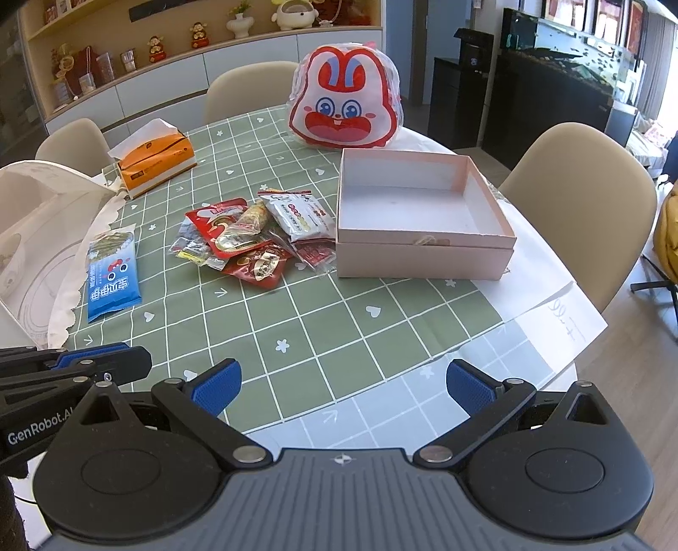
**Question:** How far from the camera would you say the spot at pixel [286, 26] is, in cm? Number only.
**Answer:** 110.7

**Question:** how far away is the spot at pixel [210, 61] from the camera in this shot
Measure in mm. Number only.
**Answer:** 1029

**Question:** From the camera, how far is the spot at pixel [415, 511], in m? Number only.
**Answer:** 0.039

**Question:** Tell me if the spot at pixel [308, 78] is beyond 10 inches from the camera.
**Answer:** Yes.

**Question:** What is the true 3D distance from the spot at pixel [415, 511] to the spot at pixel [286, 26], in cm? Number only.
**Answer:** 168.2

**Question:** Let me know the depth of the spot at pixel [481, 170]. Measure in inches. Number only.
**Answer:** 81.1

